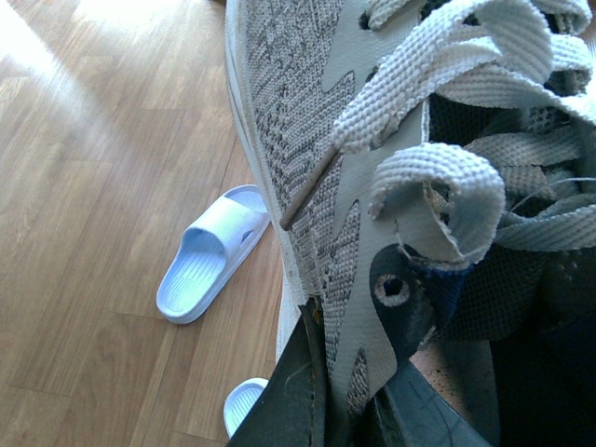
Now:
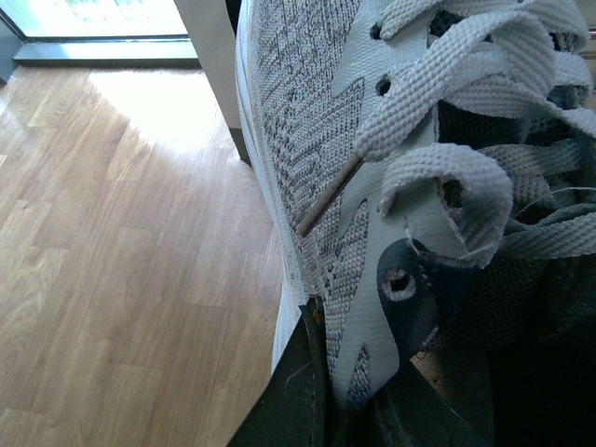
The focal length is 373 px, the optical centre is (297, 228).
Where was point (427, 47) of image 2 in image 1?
moved
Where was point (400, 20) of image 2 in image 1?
moved
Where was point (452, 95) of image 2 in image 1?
moved
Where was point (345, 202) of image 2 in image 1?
moved
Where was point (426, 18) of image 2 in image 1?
moved
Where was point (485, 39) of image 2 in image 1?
moved
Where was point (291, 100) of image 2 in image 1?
moved
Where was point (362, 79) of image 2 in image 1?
moved
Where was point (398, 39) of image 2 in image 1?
moved
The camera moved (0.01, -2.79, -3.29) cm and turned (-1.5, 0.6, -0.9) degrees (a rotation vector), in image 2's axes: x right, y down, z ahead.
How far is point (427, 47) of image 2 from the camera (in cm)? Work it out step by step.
Match in image 1: it moved, so can't triangulate
Estimated depth ≈ 7.2 cm
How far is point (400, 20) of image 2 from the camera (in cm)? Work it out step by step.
Match in image 1: it moved, so can't triangulate
Estimated depth ≈ 7.7 cm
